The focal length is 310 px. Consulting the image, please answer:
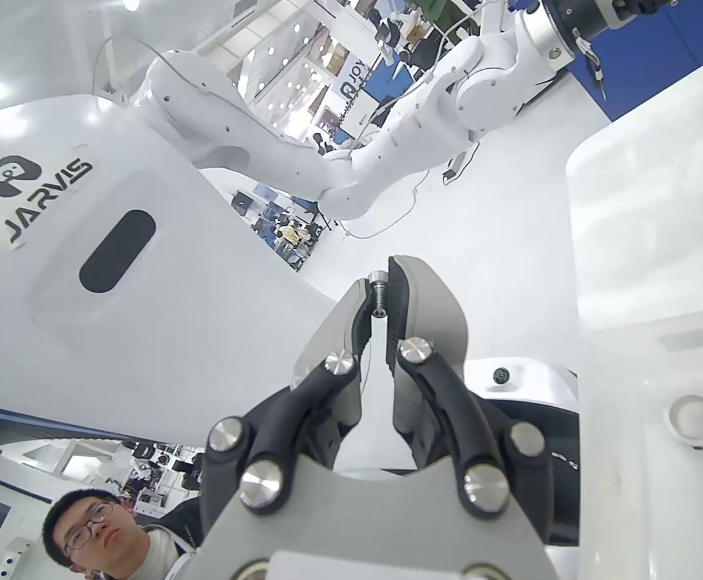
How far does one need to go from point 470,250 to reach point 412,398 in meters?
1.86

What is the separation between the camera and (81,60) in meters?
3.11

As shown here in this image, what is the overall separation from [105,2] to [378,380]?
478.9 centimetres

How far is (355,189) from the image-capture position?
0.52 metres

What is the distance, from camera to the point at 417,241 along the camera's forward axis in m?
2.38

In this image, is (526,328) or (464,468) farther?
(526,328)

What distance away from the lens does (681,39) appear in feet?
2.49

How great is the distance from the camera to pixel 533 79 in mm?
314

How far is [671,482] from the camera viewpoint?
0.758 ft

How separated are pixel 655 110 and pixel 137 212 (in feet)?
2.20

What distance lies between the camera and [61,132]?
21.5 centimetres

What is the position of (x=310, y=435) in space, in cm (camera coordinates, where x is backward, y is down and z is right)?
(-7.7, 3.6, -0.9)

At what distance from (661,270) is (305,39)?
20.623 ft

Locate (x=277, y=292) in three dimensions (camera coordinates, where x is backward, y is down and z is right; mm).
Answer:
(-333, 2, -75)

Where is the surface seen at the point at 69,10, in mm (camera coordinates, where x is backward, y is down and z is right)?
(-2681, -2758, -2820)

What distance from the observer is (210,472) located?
6.9 centimetres

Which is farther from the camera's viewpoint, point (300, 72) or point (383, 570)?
point (300, 72)

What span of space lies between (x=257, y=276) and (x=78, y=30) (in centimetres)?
462.1

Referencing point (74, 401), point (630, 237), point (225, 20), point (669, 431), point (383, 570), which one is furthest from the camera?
point (225, 20)

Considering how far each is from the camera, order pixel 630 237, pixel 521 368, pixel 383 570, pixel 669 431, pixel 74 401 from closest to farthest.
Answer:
pixel 383 570 < pixel 74 401 < pixel 669 431 < pixel 630 237 < pixel 521 368

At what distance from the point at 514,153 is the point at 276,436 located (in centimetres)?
227.4

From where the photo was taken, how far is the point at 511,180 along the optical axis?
5.793ft

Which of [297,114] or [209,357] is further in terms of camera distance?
[297,114]
